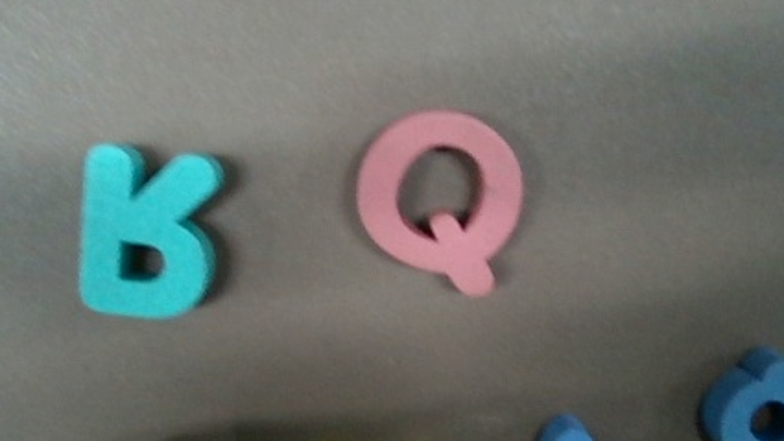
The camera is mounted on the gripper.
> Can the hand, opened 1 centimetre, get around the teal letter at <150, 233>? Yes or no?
No.
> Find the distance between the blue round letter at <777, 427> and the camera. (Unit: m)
Approximately 0.155 metres.
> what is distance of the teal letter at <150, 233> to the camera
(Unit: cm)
Approximately 13.9 centimetres.
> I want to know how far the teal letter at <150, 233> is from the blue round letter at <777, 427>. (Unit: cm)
Approximately 13.9 centimetres.
